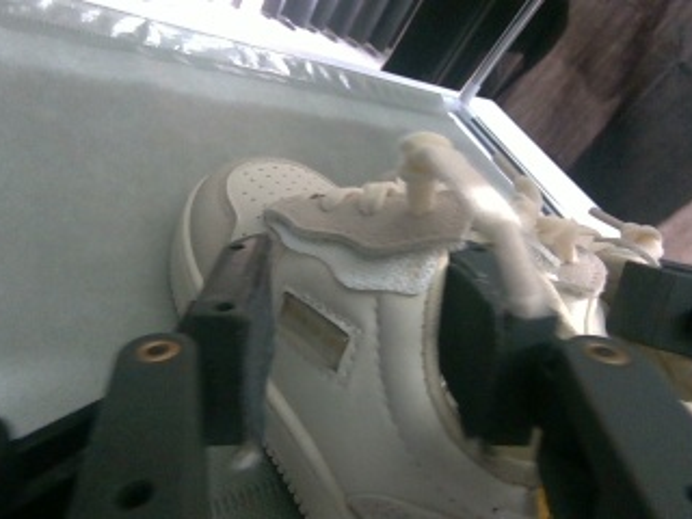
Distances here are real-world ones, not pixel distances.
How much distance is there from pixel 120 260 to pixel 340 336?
0.09m

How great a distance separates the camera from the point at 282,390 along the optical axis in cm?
10.3

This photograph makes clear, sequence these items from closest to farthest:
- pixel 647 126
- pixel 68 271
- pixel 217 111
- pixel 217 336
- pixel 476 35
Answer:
1. pixel 217 336
2. pixel 68 271
3. pixel 217 111
4. pixel 647 126
5. pixel 476 35

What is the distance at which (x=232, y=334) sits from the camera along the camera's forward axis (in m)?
0.07

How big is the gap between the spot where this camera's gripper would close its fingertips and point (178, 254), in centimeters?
5.4

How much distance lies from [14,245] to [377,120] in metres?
0.23

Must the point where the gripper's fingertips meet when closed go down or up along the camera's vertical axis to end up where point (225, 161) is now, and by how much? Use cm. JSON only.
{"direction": "up", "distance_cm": 5.1}

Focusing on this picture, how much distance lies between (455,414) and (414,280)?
2.6cm

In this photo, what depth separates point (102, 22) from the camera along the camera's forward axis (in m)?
0.22

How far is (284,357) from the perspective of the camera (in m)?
0.10

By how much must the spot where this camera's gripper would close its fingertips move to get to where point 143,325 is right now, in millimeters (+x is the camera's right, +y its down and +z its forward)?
(-59, 12, 18)

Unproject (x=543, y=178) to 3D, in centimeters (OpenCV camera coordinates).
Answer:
(16.0, -6.6, 39.5)

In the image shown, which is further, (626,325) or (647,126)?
(647,126)

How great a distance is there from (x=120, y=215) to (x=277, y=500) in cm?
10.6

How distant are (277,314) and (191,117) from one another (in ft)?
0.48

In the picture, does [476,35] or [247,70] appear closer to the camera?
[247,70]

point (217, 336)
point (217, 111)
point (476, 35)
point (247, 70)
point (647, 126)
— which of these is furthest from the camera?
point (476, 35)

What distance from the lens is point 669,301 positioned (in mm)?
129

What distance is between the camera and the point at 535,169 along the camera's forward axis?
1.305 ft

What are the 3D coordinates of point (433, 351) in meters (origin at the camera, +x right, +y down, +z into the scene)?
(0.017, 0.018, 0.091)

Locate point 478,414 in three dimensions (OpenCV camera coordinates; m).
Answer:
(0.021, 0.025, 0.077)

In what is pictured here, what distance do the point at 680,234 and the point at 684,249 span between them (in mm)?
34

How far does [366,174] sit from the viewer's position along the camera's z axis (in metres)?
0.26

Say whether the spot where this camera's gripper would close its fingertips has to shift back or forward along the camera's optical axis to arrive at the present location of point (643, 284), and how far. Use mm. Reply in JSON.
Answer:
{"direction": "forward", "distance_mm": 20}

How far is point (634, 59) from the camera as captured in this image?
3.724ft

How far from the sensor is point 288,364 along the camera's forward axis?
10.2cm

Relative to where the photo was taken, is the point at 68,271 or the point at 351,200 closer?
the point at 351,200
